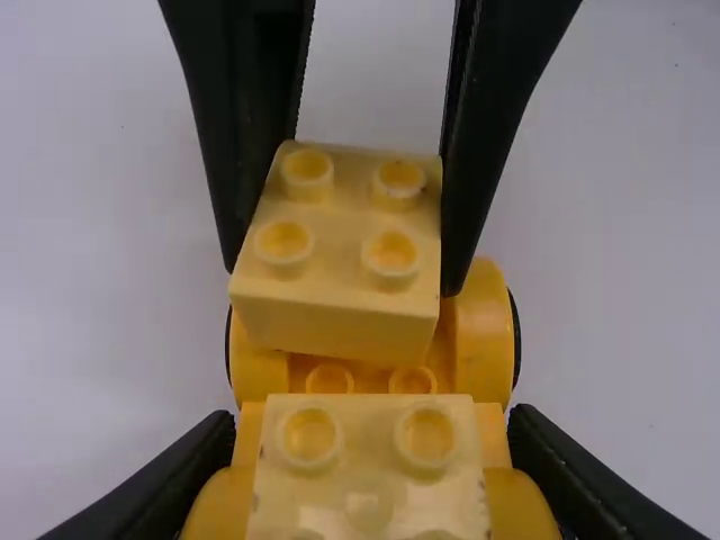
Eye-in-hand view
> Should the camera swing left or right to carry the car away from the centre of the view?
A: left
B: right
A
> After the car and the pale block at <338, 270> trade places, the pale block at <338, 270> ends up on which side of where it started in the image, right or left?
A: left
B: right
B
